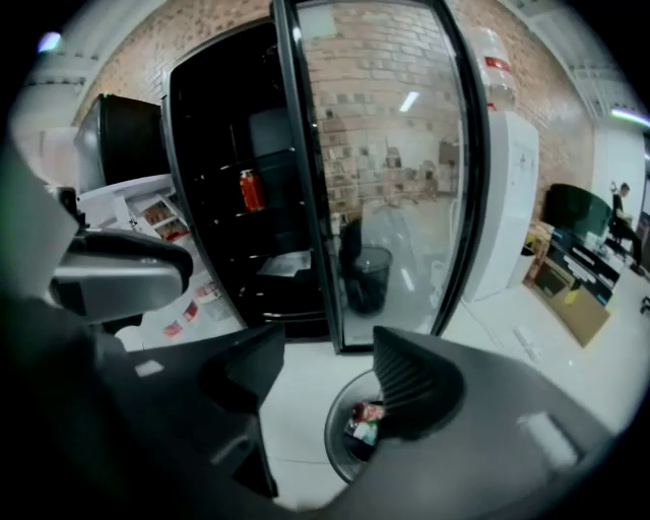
black fridge position in the image: [202, 183]
